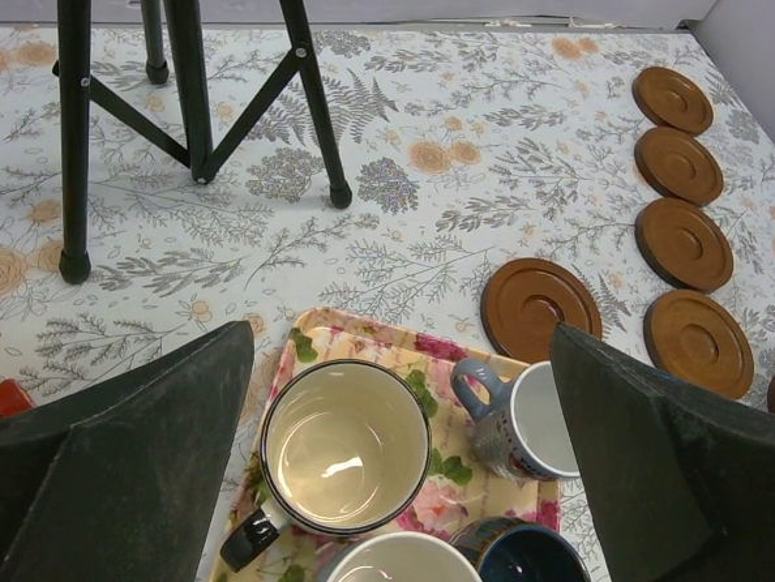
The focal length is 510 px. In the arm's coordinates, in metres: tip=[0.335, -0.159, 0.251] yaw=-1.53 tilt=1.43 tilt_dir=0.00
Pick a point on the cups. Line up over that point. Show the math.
Cups: at (346, 445)
Going straight down, the gripper lands at: (309, 471)
Gap right in the picture: about 0.023 m
Gap up in the picture: about 0.018 m
Picture right, in the arm's axes = (cos(yaw), sin(yaw)) = (cos(-1.53), sin(-1.53)) = (0.041, -0.999)
Picture up, in the arm's axes = (-sin(yaw), cos(yaw)) = (0.999, 0.041)
Move = gap right * picture right + gap up * picture up = 0.023 * (0.041, -0.999) + 0.018 * (0.999, 0.041) = (0.019, -0.022) m
New position = tip + move = (0.335, -0.159) + (0.019, -0.022) = (0.354, -0.181) m
Length of the move = sqrt(0.019^2 + (-0.022)^2) = 0.029 m
Lined up before moving (within 0.02 m)? 0.029 >= 0.02, so no
